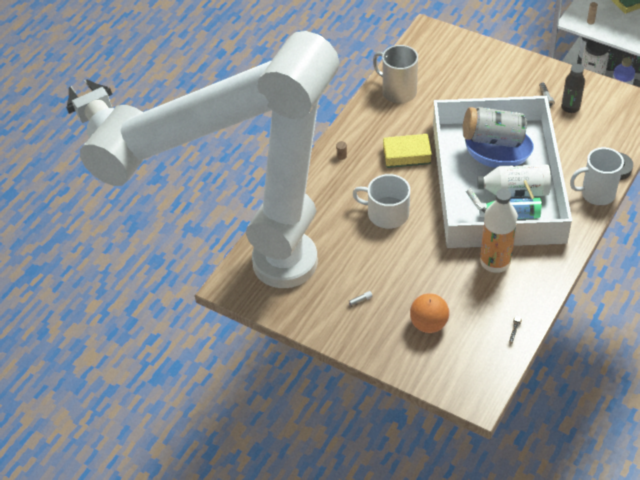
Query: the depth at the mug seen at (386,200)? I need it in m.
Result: Around 2.65 m.
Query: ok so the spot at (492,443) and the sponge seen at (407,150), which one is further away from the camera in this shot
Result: Probably the spot at (492,443).
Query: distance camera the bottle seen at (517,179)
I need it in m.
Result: Around 2.59 m.
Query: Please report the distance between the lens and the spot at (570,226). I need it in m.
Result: The depth is 2.51 m.
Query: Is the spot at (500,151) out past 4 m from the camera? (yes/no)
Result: No.
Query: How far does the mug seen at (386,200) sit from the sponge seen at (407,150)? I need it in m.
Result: It comes to 0.14 m.
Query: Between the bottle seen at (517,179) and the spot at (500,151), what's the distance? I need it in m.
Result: Around 0.15 m, point to point.
